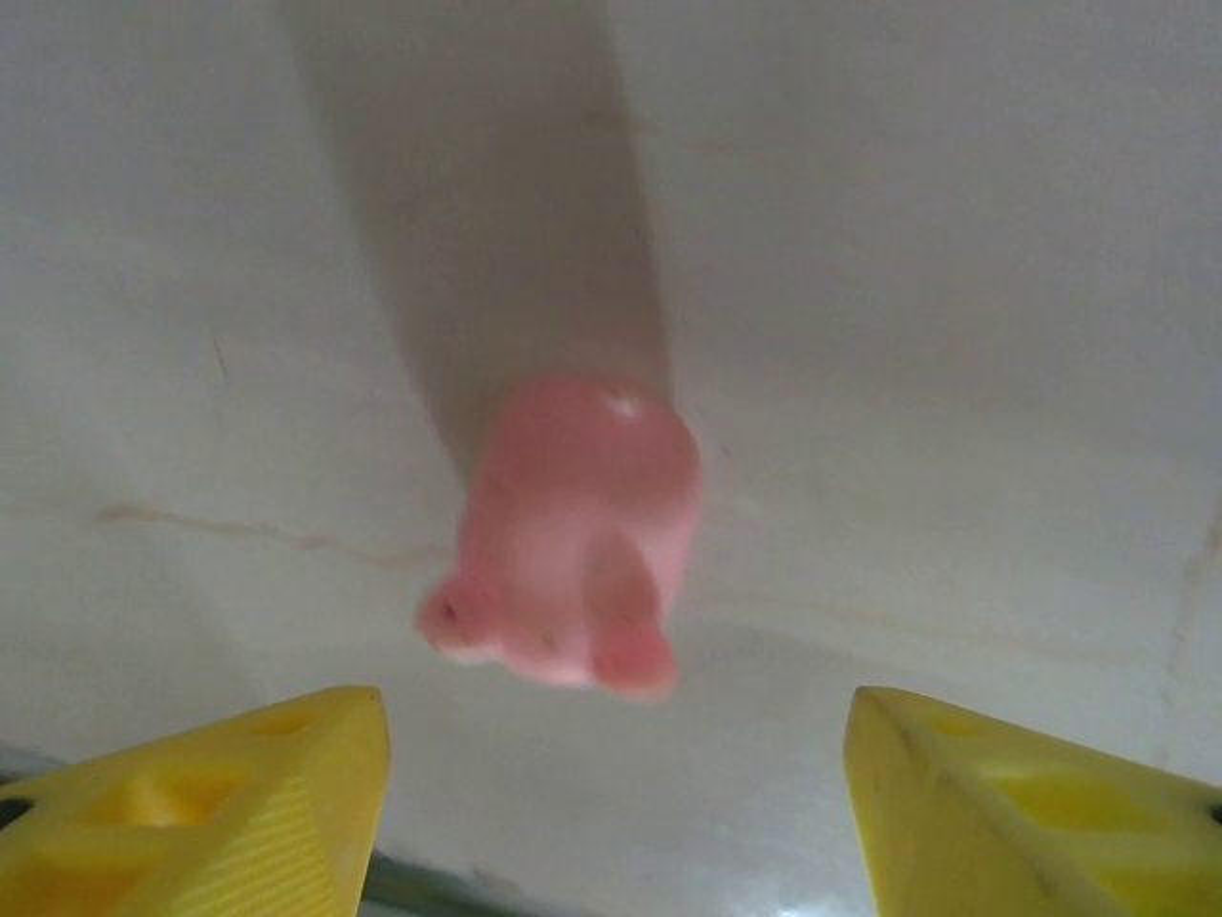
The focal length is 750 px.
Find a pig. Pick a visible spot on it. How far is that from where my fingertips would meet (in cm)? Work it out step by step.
Where the fingertips would meet: pixel (617, 726), depth ≈ 9.4 cm
Pig: pixel (558, 593), depth ≈ 9.1 cm
Forward = object depth − fingertip depth = 9.1 − 9.4 = -0.3 cm
Right of the fingertips ≈ -0.7 cm
Down from the fingertips ≈ -1.7 cm
Distance = √(forward² + right² + down²) = √((-0.3)² + (-0.7)² + (-1.7)²) = 1.9 cm
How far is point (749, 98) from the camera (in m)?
0.089
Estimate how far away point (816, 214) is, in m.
0.094
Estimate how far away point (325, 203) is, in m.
0.099
